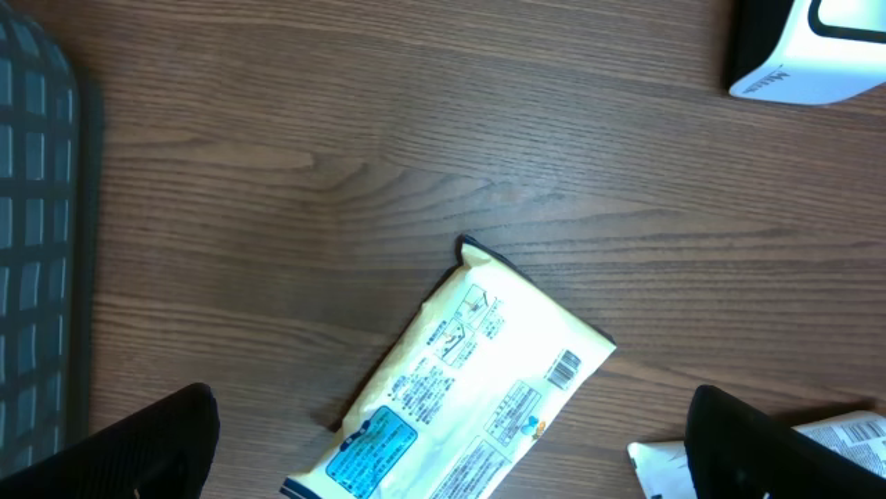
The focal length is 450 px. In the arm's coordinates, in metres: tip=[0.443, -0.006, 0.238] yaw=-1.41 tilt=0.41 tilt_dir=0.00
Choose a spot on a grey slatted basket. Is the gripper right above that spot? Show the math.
Grey slatted basket: pixel (50, 146)
Where the gripper would land: (420, 278)
Error right in the picture ≈ -0.216 m
Error up in the picture ≈ 0.083 m
Picture right, in the arm's axes = (cos(yaw), sin(yaw)) = (cos(-1.41), sin(-1.41)) = (0.160, -0.987)
Picture up, in the arm's axes = (-sin(yaw), cos(yaw)) = (0.987, 0.160)
Move = error right × picture right + error up × picture up = -0.216 × (0.160, -0.987) + 0.083 × (0.987, 0.160) = (0.047, 0.226) m
Goal = tip + move = (0.443, -0.006) + (0.047, 0.226) = (0.490, 0.220) m
Distance to move = √(0.047² + 0.226²) = 0.231 m
Lined up (within 0.02 m)? 0.231 ≥ 0.02, so no
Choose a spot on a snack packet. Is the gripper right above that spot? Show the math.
Snack packet: pixel (490, 361)
Where the gripper would land: (420, 278)
Error right in the picture ≈ 0.050 m
Error up in the picture ≈ -0.056 m
Picture right, in the arm's axes = (cos(yaw), sin(yaw)) = (cos(-1.41), sin(-1.41)) = (0.160, -0.987)
Picture up, in the arm's axes = (-sin(yaw), cos(yaw)) = (0.987, 0.160)
Move = error right × picture right + error up × picture up = 0.050 × (0.160, -0.987) + (-0.056) × (0.987, 0.160) = (-0.047, -0.058) m
Goal = tip + move = (0.443, -0.006) + (-0.047, -0.058) = (0.396, -0.064) m
Distance to move = √((-0.047)² + (-0.058)²) = 0.075 m
Lined up (within 0.02 m)? 0.075 ≥ 0.02, so no
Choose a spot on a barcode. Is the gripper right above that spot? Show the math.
Barcode: pixel (564, 372)
Where the gripper would land: (420, 278)
Error right in the picture ≈ 0.098 m
Error up in the picture ≈ -0.060 m
Picture right, in the arm's axes = (cos(yaw), sin(yaw)) = (cos(-1.41), sin(-1.41)) = (0.160, -0.987)
Picture up, in the arm's axes = (-sin(yaw), cos(yaw)) = (0.987, 0.160)
Move = error right × picture right + error up × picture up = 0.098 × (0.160, -0.987) + (-0.060) × (0.987, 0.160) = (-0.044, -0.106) m
Goal = tip + move = (0.443, -0.006) + (-0.044, -0.106) = (0.399, -0.112) m
Distance to move = √((-0.044)² + (-0.106)²) = 0.115 m
Lined up (within 0.02 m)? 0.115 ≥ 0.02, so no
